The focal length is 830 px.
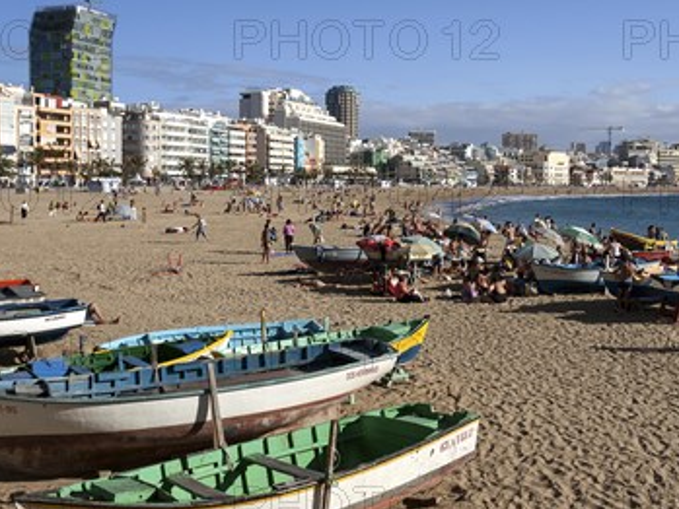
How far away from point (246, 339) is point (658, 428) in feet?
21.2

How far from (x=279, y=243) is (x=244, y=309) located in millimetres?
20248

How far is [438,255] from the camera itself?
25.2m

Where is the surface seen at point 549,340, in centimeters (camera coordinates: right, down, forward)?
(429, 177, 1661)

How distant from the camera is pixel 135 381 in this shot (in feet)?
35.1

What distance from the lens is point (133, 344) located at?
1278cm

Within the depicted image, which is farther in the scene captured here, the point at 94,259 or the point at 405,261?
the point at 94,259

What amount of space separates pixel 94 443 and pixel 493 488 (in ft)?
14.2

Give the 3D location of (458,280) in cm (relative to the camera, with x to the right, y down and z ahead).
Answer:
(365, 81, 2523)

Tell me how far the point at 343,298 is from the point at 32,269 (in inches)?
462

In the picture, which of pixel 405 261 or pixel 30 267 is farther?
pixel 30 267

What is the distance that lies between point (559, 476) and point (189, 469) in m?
4.10

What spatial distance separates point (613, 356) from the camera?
1507 cm

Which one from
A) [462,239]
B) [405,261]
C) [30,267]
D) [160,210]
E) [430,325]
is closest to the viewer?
[430,325]

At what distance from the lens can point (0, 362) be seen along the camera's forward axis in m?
14.8

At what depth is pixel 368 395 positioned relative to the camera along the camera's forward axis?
12.8 metres

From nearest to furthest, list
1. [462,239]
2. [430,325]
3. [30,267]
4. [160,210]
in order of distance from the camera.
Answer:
[430,325] < [30,267] < [462,239] < [160,210]

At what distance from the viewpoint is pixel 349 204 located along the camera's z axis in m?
77.6

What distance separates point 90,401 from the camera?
8.99 meters

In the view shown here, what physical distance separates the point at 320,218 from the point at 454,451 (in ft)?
146

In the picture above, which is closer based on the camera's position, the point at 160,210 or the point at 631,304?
the point at 631,304

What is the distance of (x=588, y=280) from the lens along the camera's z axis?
864 inches

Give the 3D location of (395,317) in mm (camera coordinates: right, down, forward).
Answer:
(1308, 1456, 19024)
